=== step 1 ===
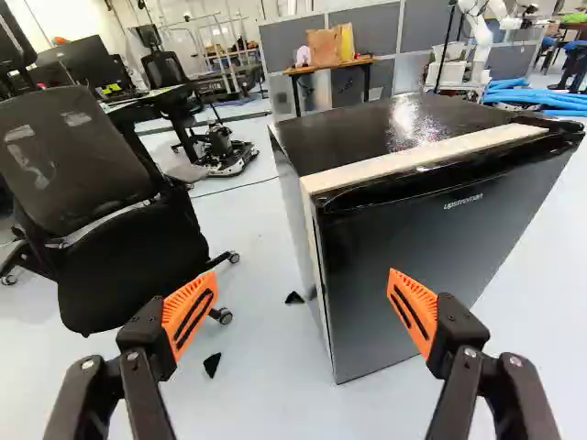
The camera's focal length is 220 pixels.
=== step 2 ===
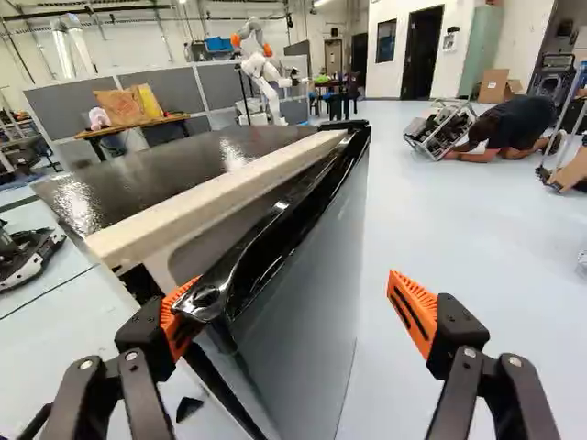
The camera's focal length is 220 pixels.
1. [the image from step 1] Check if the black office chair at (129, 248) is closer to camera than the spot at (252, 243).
Yes.
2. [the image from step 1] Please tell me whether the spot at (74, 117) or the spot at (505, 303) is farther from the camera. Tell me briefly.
The spot at (505, 303) is farther.
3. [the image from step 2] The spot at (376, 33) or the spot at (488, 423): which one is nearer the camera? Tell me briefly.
Pretty sure it's the spot at (488, 423).
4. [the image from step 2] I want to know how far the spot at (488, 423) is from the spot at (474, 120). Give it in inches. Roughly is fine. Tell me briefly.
~97 inches
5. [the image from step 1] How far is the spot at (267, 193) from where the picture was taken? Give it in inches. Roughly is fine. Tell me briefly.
Maybe 73 inches.
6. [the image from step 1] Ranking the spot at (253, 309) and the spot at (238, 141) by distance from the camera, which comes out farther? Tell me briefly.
My answer is the spot at (238, 141).
